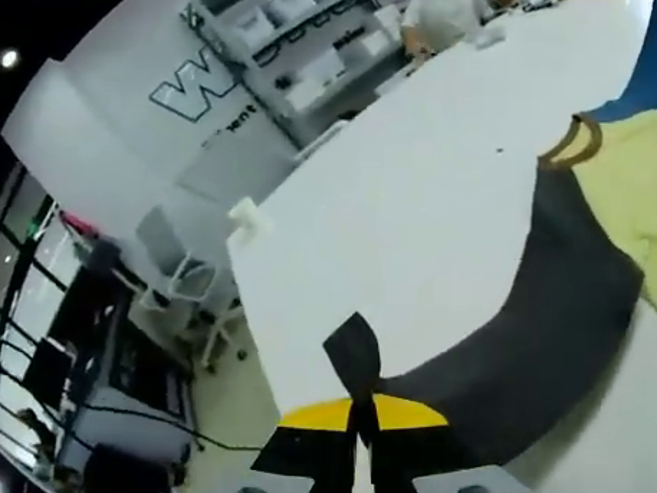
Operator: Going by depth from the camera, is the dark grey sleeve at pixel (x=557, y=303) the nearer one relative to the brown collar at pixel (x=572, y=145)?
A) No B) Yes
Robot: B) Yes
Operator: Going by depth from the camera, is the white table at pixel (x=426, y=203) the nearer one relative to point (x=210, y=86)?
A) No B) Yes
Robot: B) Yes
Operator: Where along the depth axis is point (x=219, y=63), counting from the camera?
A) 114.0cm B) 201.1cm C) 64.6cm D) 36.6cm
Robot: B) 201.1cm
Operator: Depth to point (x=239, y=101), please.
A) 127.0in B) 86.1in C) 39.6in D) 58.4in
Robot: B) 86.1in
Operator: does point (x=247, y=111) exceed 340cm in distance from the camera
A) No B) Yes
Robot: A) No
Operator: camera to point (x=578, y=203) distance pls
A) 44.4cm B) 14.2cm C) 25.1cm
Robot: C) 25.1cm
